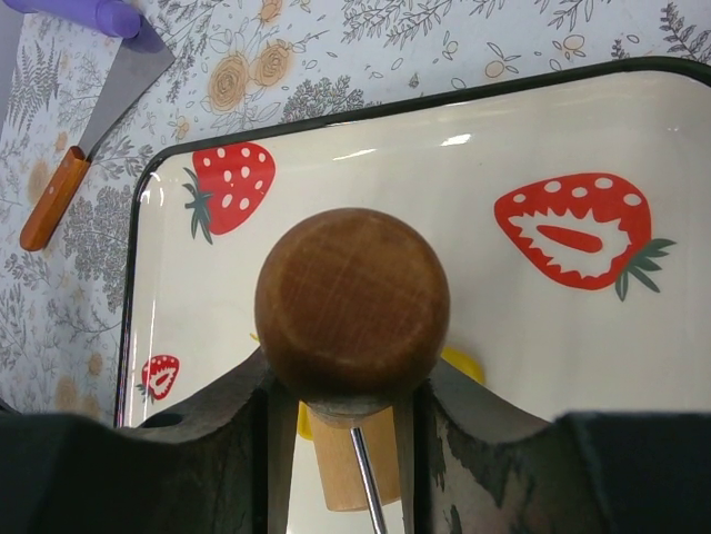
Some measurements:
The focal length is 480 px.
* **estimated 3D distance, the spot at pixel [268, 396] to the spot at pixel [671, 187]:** 0.17 m.
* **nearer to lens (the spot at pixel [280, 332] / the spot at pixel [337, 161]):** The spot at pixel [280, 332].
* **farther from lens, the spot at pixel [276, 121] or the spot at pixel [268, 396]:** The spot at pixel [276, 121].
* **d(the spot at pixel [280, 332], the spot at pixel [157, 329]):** 0.30 m.
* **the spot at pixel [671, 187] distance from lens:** 0.18 m.
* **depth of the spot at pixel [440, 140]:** 0.23 m.
